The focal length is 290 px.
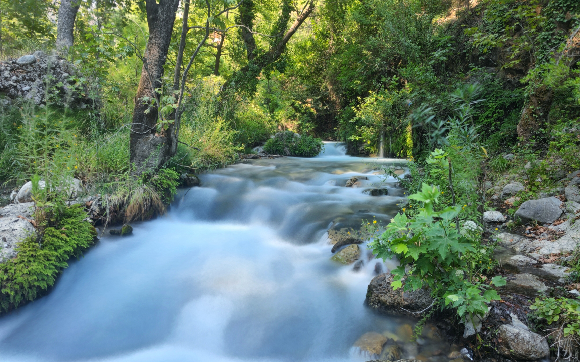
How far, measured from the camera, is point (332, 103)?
51.3 ft

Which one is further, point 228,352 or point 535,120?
point 535,120

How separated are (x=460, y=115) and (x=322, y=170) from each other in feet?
19.6

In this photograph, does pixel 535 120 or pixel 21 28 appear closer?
pixel 535 120

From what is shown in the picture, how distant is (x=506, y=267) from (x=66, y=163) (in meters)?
6.04

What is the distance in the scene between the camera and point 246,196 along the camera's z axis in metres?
6.32

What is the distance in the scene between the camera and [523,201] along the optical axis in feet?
14.9

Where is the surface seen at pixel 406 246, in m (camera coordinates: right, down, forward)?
(0.81, 0.46, 2.01)

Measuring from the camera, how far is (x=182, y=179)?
21.8ft

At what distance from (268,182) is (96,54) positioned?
5.76 m

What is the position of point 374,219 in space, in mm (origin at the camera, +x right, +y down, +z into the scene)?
(1418, 637, 4828)

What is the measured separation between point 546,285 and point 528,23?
531 centimetres

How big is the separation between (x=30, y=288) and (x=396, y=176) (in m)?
5.55

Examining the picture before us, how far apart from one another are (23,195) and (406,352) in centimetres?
548

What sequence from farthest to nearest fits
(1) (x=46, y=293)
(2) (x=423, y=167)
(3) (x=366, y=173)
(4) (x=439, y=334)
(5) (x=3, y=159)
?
1. (3) (x=366, y=173)
2. (2) (x=423, y=167)
3. (5) (x=3, y=159)
4. (1) (x=46, y=293)
5. (4) (x=439, y=334)

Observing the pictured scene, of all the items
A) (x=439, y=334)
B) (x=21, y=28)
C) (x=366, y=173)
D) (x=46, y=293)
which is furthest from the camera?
(x=21, y=28)

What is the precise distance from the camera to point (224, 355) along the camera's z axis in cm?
279

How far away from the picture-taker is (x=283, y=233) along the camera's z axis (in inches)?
199

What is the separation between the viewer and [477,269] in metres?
2.99

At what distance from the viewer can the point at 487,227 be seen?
4.20 meters

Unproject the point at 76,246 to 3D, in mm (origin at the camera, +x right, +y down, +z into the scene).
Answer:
(-2798, 858, 3773)

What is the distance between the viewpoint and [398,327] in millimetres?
2924

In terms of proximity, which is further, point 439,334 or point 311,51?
point 311,51
